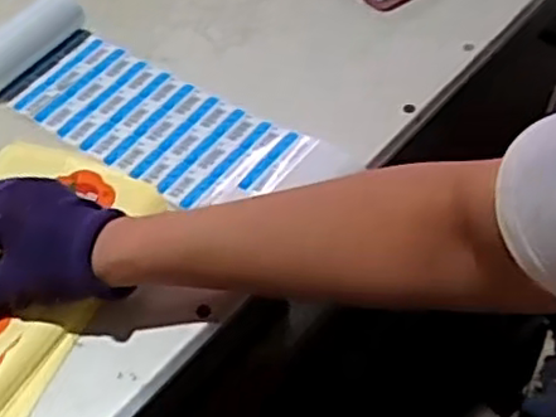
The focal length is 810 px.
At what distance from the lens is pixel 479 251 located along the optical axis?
47.7 cm

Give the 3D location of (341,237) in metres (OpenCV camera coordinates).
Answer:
(0.038, 0.017, 0.503)

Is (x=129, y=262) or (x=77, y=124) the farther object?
(x=77, y=124)

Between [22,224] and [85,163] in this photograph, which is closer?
[22,224]

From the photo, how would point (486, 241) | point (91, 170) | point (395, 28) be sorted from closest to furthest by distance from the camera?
point (486, 241) < point (91, 170) < point (395, 28)

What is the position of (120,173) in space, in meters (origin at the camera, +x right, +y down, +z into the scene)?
(-0.122, -0.027, 0.621)

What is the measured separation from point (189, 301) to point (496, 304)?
19.7 centimetres

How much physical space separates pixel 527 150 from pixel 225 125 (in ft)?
0.948

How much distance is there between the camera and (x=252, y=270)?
51.2cm

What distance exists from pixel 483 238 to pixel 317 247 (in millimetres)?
97

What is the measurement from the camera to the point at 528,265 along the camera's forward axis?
1.365 ft

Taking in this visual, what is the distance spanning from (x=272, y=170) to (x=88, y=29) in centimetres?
23.9

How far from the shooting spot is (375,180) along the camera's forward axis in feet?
1.667

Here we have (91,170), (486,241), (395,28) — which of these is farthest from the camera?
(395,28)

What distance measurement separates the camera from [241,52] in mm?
712

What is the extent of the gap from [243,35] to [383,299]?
0.322 metres

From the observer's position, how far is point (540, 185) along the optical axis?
392 mm

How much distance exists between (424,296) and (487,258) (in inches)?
1.72

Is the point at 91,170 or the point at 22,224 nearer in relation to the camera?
the point at 22,224

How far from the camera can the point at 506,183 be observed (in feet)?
1.383

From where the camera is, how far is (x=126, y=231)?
0.514m

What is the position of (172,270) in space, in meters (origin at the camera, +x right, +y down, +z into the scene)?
(-0.067, 0.039, 0.510)

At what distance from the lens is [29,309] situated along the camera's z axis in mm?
529
